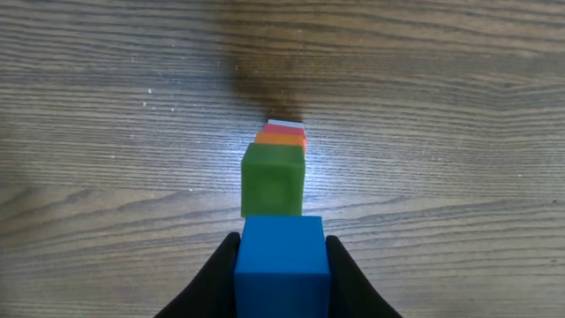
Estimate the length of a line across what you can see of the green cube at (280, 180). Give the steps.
True size ~ 2.6 cm
Endpoints: (242, 180), (303, 180)
Size in the image = 303 - 242 = 61 px
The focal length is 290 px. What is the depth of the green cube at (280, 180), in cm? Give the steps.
Distance = focal length * true size / size in the image = 290 * 2.6 / 61 = 12.4 cm
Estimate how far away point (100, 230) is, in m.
0.248
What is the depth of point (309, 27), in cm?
19.4
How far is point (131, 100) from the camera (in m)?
0.211
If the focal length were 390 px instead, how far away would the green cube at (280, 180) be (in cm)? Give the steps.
Distance = focal length * true size / size in the image = 390 * 2.6 / 61 = 16.6 cm
